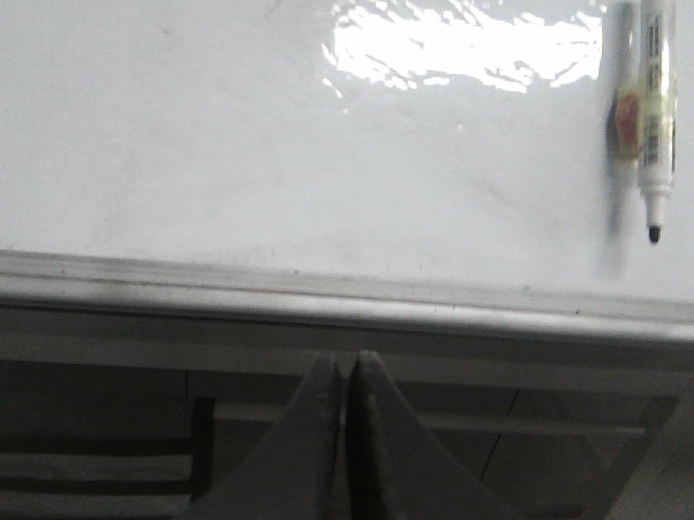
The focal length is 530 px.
Operator check: the marker left or right of TCP?
right

Give the up/down error between the gripper's forward axis and the marker, measured in the wrist camera view.
5.4 cm up

How far should the end effector advance along its axis to be level with the marker?
~15.8 cm

